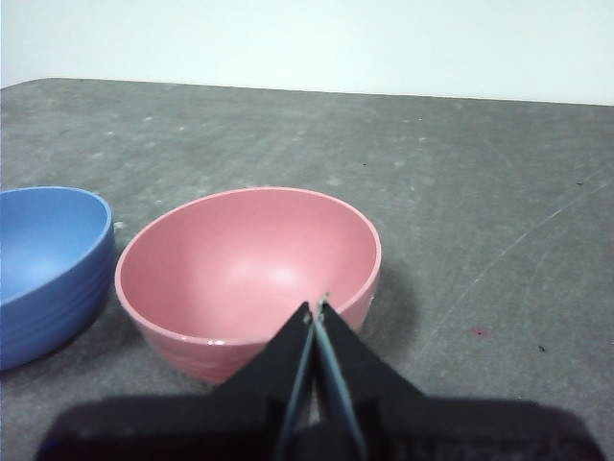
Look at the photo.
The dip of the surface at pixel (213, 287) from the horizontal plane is 46°.
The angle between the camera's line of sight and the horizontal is 33°.
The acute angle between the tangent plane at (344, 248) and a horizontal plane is 69°.
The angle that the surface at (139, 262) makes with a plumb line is 21°.
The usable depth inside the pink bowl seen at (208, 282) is 7 cm.
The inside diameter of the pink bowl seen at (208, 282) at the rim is 14 cm.
